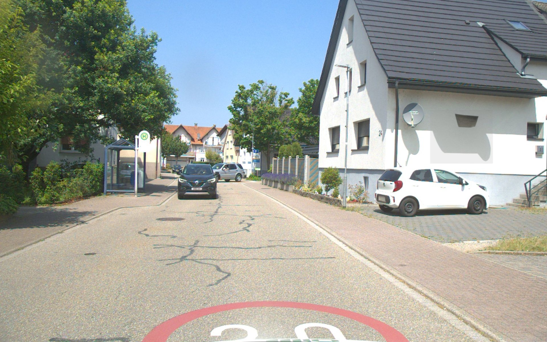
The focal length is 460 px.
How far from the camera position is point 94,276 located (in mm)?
6377

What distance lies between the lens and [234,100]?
53182mm

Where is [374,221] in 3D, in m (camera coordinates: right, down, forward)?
(2.65, 1.39, 12.62)

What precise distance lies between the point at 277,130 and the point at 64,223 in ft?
139

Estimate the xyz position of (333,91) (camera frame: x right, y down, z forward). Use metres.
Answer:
(2.86, -3.76, 23.69)

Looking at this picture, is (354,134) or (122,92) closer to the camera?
(354,134)

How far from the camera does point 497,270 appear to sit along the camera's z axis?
22.3 ft

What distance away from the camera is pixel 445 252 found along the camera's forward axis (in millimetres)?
8232

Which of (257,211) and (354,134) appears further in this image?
(354,134)

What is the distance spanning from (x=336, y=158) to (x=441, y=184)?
8.86 metres

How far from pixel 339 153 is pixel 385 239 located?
1313cm

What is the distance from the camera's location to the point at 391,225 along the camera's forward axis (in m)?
12.0

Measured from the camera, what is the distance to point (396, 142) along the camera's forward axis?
1715cm

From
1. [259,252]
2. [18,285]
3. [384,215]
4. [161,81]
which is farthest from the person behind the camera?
[161,81]

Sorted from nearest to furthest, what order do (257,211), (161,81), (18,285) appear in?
(18,285) < (257,211) < (161,81)

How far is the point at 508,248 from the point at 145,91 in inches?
830

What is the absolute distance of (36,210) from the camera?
1400 cm

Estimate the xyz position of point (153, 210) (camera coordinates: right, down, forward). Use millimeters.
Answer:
(-4164, 1350, 15422)

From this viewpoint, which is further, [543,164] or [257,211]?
[543,164]

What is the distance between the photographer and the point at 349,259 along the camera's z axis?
7.81m

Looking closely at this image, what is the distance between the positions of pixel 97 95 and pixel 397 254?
59.3ft

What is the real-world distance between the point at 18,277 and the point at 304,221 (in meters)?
7.71

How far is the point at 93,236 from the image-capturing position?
9926mm
